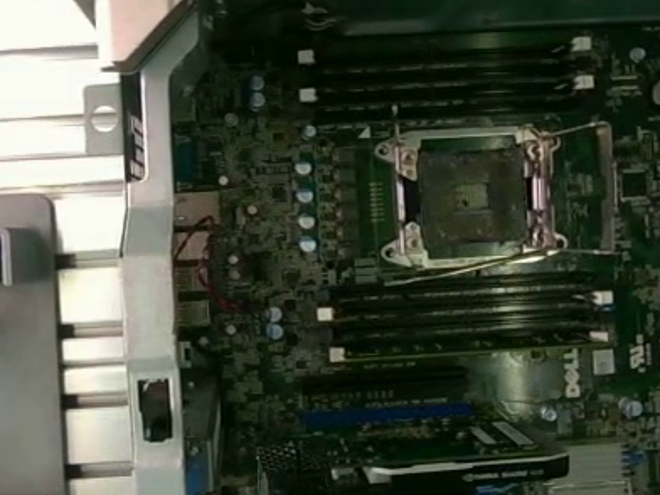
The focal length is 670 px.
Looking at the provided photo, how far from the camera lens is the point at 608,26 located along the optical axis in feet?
1.256

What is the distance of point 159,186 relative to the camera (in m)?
0.221

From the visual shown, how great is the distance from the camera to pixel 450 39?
0.370 metres

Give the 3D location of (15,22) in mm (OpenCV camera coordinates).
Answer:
(-180, -129, 360)

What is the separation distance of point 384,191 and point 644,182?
145mm

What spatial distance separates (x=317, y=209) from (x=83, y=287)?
5.49 inches

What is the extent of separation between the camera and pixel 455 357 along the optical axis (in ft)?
1.231

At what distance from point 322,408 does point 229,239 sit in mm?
103

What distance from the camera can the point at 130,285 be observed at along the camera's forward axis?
20.6 cm

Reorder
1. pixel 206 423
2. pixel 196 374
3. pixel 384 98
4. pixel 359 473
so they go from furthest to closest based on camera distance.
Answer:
pixel 384 98
pixel 196 374
pixel 359 473
pixel 206 423

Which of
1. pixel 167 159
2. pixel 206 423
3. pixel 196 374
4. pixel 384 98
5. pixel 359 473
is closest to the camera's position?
pixel 167 159

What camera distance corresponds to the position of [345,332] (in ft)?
1.191

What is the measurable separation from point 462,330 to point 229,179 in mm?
150

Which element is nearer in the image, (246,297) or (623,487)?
(246,297)

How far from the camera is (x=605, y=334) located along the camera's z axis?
0.365 meters

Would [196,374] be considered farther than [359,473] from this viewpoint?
Yes

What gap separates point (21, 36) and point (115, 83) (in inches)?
7.30

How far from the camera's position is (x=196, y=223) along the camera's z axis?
1.075 feet

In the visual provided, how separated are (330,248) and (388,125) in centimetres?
7.4

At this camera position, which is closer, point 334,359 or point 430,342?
point 334,359

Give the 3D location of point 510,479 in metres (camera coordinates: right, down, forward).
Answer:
(0.079, 0.102, 0.309)

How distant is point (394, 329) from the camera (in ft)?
1.212

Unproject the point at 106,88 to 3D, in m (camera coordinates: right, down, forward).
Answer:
(-0.076, -0.055, 0.220)
